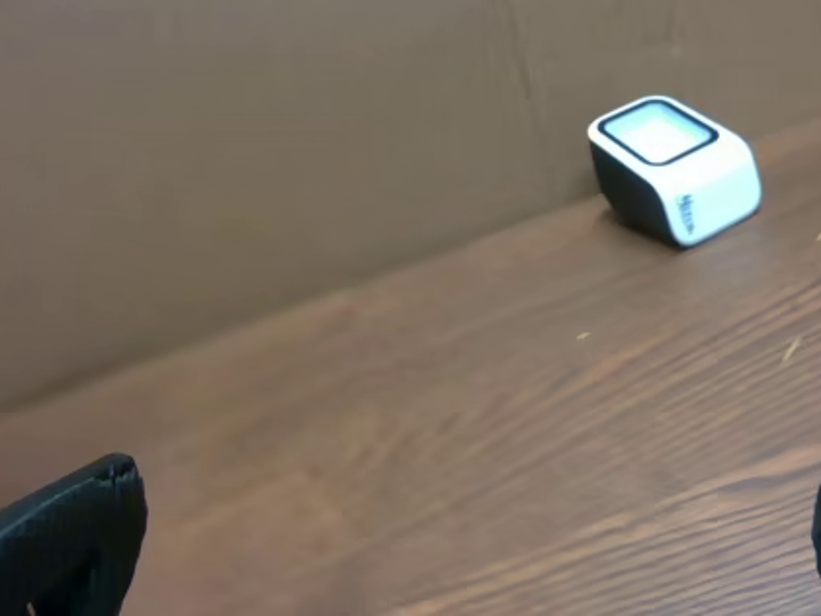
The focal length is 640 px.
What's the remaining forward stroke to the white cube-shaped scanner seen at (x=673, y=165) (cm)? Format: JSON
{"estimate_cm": 40.4}

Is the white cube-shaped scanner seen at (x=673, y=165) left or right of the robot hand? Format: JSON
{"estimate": "right"}

